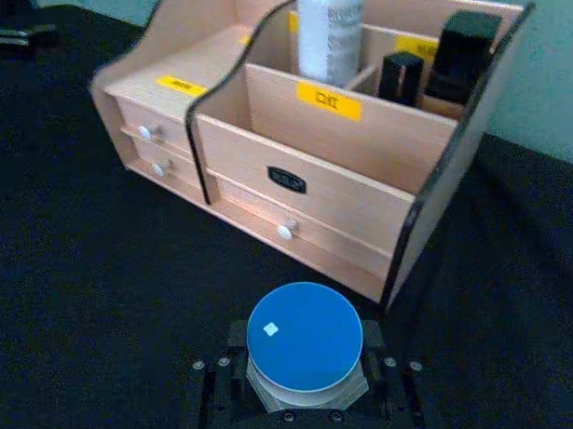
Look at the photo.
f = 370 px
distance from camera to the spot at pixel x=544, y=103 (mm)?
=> 340 mm from the camera.
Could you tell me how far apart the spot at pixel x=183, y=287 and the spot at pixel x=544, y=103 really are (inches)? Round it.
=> Close to 14 in.
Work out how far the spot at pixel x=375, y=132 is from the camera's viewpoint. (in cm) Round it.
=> It's about 24 cm away.
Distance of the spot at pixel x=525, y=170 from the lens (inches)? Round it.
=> The spot at pixel x=525, y=170 sits about 13 in away.
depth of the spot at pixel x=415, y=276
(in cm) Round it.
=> Roughly 26 cm from the viewpoint.
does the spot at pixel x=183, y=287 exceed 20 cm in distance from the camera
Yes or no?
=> Yes
